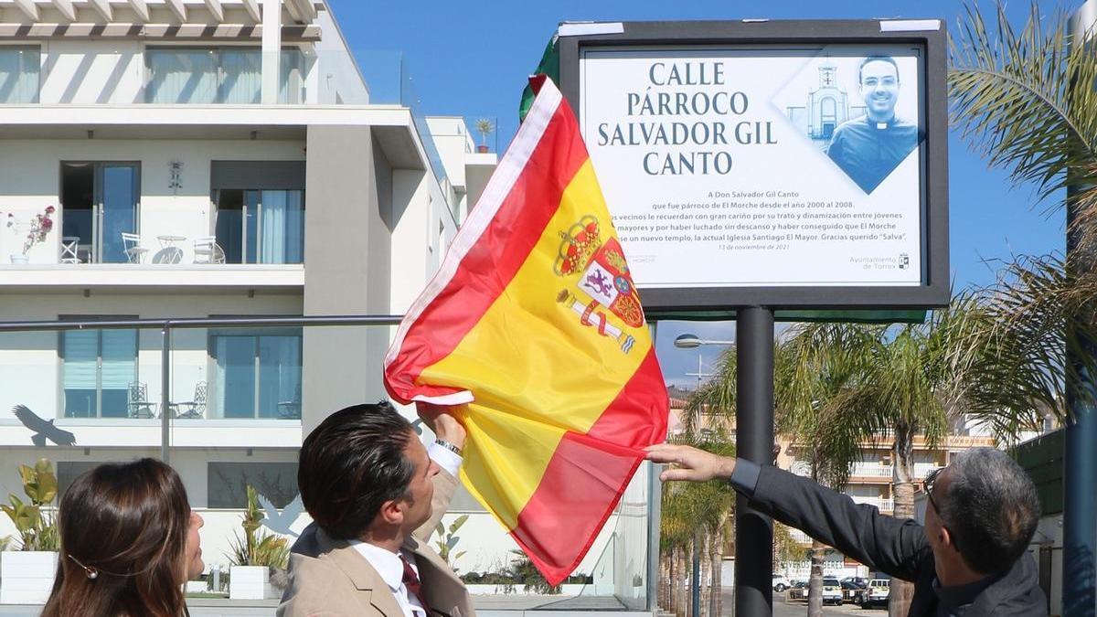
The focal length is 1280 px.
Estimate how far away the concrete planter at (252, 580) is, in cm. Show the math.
Edges: (228, 596), (276, 596)
True span ≈ 22.8 cm
Span in the image = 276 - 228 = 48 px
Distance = focal length * true span / span in the image = 1280 * 22.8 / 48 = 608.0 cm
